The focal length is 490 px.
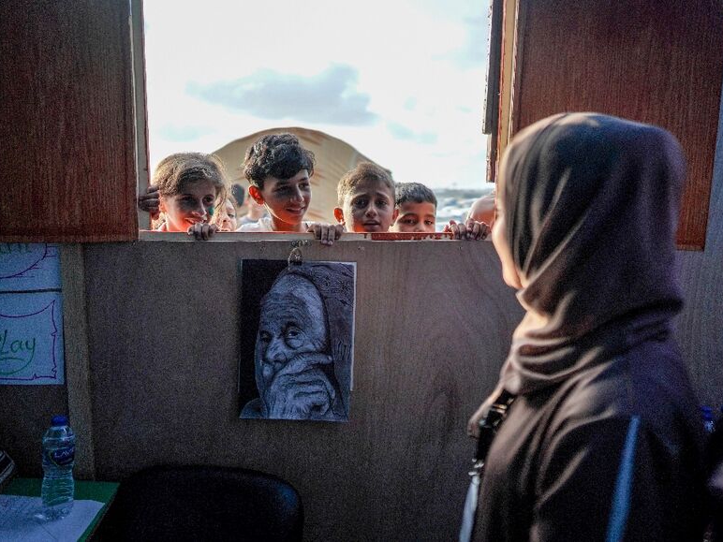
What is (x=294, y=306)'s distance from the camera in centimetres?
146

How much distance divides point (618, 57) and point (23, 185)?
1.67 m

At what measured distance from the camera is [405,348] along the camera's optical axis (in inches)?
58.9

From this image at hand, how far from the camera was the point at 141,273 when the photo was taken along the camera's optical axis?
1.46m

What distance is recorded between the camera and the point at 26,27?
130cm

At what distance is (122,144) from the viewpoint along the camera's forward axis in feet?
4.54

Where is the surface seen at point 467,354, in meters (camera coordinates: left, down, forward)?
(-0.32, 0.25, 1.49)

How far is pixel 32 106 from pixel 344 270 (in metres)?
0.95

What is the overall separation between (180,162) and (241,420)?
137cm

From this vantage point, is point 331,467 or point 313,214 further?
point 313,214

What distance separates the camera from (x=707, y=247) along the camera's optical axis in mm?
1445

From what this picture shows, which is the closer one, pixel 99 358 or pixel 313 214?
pixel 99 358

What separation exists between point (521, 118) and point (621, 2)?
402mm

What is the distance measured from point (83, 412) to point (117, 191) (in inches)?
27.1

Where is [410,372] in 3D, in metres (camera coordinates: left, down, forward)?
(-0.15, 0.31, 1.50)

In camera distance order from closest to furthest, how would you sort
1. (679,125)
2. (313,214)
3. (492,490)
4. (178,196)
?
(492,490) → (679,125) → (178,196) → (313,214)

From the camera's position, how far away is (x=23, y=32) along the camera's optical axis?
51.2 inches

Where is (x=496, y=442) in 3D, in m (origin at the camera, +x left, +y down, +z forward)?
(-0.26, 0.33, 0.93)

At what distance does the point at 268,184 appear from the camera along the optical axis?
2168mm

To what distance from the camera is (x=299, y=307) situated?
1.46m

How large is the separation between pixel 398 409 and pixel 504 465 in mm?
662

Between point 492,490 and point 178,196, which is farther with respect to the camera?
point 178,196

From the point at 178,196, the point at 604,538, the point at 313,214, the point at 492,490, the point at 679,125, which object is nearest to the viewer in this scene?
the point at 604,538
